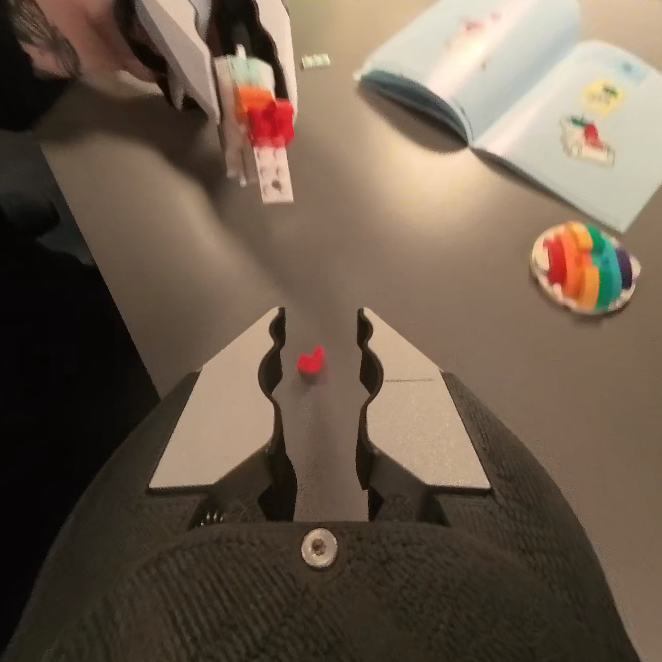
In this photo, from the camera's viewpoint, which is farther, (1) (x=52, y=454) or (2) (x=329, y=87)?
(2) (x=329, y=87)

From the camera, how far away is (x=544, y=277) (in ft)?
0.658

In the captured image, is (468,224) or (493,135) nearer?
(468,224)

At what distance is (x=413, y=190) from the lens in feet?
0.760

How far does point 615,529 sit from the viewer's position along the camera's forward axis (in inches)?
6.03

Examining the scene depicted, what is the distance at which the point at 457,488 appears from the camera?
63 millimetres

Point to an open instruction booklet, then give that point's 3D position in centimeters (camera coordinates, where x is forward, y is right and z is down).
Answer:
(508, 90), at (25.6, 14.4, -19.5)

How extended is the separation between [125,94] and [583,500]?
44.5cm

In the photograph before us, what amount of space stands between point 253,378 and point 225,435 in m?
0.021

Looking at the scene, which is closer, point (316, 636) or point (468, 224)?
point (316, 636)

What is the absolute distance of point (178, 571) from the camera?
0.046 metres

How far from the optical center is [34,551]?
0.180 m

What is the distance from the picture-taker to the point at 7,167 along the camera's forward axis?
0.610m

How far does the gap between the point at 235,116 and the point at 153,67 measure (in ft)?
0.350

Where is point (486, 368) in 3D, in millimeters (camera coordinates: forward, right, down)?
(183, 92, 23)

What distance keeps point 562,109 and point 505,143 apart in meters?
0.063

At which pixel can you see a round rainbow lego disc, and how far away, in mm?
(584, 267), 196 mm

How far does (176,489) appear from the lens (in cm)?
6.1

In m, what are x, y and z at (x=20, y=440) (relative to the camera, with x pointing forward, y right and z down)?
(0.170, -0.182, 0.064)
